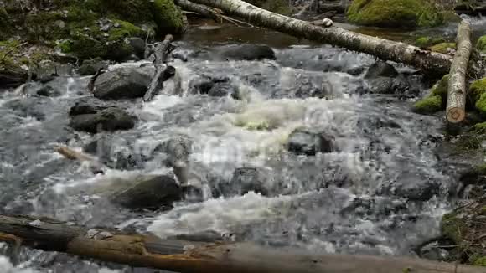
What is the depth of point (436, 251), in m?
5.023
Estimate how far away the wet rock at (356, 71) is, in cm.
1056.2
